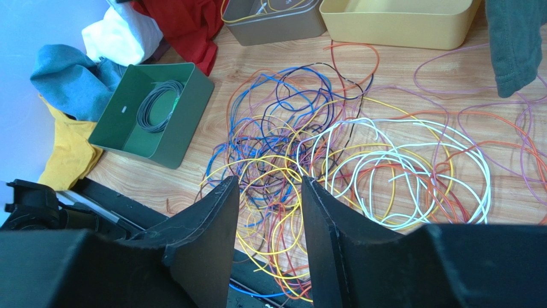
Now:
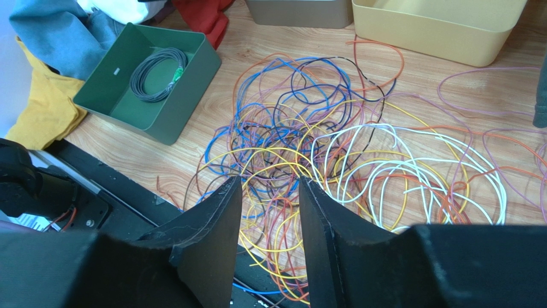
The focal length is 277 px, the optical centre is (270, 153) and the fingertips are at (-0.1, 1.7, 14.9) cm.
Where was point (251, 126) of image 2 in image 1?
[243, 140]
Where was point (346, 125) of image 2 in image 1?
[330, 125]
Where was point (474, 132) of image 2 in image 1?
[453, 112]
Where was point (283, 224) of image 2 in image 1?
[280, 227]
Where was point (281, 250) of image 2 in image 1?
[279, 252]
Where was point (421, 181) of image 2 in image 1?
[404, 168]
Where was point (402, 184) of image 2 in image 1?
[389, 174]
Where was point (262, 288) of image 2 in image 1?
[270, 292]
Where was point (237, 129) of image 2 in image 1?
[232, 145]
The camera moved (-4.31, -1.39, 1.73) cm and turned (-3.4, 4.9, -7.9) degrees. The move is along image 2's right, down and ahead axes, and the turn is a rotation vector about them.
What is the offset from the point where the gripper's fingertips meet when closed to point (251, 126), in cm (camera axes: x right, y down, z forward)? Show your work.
Match in image 1: (243, 140)
Lens distortion: small
Corrected for the turn = (243, 140) rotated by (3.4, -4.9, 7.9) degrees = (222, 118)
Disparity in x = 222 - 251 = -29 px
Pixels from centre = 222 - 270 = -48 px
Depth = (focal length · move right - pixels from centre · move ahead) / disparity = (277 · (-4.31) - (-48) · 1.73) / (-29) = (-1193.87 - (-83.04)) / (-29) = -1110.83 / (-29) = 38.3 cm
Right of the camera = (x - centre x) · depth / focal length = (251 - 270) · 38.3 / 277 = -2.6 cm
Down from the camera = (y - centre y) · depth / focal length = (126 - 153) · 38.3 / 277 = -3.7 cm
Offset = (right, down, depth) - fingertips = (-2.6, -3.7, 38.3) - (-0.1, 1.7, 14.9) = (-2.5, -5.4, 23.4) cm
Is that point where the fingertips would close? no
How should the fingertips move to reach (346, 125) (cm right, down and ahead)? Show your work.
Match in image 1: (330, 125)
Lens distortion: small
Corrected for the turn = (330, 125) rotated by (3.4, -4.9, 7.9) degrees = (310, 116)
Disparity in x = 310 - 346 = -36 px
Pixels from centre = 310 - 270 = 40 px
Depth = (focal length · move right - pixels from centre · move ahead) / disparity = (277 · (-4.31) - 40 · 1.73) / (-36) = (-1193.87 - 69.2) / (-36) = -1263.07 / (-36) = 35.1 cm
Right of the camera = (x - centre x) · depth / focal length = (346 - 270) · 35.1 / 277 = 9.6 cm
Down from the camera = (y - centre y) · depth / focal length = (125 - 153) · 35.1 / 277 = -3.5 cm
Offset = (right, down, depth) - fingertips = (9.6, -3.5, 35.1) - (-0.1, 1.7, 14.9) = (9.7, -5.2, 20.2) cm
Is that point where the fingertips would close? no
